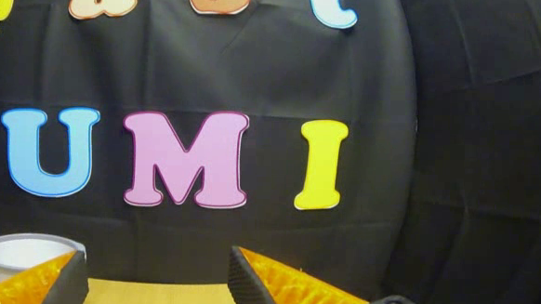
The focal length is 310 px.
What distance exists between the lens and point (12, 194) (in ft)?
1.499

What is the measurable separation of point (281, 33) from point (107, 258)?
0.658 meters

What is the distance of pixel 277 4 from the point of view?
0.581m

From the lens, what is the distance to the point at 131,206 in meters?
0.528

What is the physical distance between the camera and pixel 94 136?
49.6cm

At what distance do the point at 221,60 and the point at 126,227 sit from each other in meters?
0.426

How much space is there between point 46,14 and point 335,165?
73.4 centimetres

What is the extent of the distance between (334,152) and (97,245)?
1.775 ft

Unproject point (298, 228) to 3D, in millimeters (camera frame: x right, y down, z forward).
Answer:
(69, 178, 613)

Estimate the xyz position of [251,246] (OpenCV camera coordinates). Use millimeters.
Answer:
(-27, 222, 596)

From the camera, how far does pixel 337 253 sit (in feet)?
2.105

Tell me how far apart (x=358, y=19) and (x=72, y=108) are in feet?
2.266

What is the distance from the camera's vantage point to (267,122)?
1.912 feet

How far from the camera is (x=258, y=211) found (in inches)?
23.21

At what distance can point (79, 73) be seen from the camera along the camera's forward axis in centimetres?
47.7

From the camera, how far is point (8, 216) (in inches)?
18.01

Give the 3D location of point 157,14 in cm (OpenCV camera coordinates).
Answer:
(-21.0, -32.2, 51.5)

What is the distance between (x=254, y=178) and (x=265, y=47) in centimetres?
29.6
